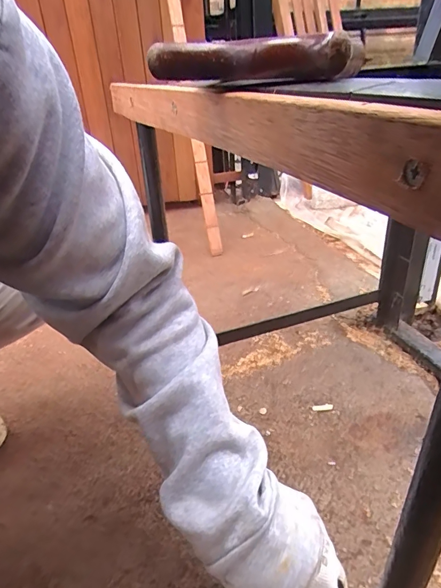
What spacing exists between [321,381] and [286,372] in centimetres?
6.1

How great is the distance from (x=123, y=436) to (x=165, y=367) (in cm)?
30.6

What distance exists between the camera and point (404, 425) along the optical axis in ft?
1.890

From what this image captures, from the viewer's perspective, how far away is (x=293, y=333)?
2.555ft

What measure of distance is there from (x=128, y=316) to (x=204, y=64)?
19.9cm

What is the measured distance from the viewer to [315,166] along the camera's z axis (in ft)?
0.563

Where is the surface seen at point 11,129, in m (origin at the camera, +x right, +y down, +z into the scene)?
(-0.105, -0.083, 0.206)

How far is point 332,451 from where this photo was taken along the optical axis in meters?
0.546

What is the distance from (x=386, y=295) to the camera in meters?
0.750

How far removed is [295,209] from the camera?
4.904 ft

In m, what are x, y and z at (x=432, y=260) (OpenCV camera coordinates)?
(0.385, -0.061, 0.741)

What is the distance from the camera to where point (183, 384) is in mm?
333

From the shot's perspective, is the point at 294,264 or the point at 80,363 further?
the point at 294,264

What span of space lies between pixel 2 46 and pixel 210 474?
308 mm

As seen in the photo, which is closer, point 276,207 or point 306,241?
point 306,241

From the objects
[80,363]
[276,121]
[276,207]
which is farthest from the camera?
[276,207]

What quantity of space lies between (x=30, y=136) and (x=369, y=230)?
3.923 ft

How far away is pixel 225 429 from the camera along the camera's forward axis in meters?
0.334

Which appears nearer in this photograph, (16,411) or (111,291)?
(111,291)

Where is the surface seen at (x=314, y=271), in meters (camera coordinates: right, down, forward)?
(0.231, -0.056, 1.010)

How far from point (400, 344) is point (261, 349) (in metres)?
0.256

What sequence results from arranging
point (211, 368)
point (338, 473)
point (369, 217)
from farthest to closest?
point (369, 217) → point (338, 473) → point (211, 368)

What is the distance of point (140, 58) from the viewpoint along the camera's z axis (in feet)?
4.280
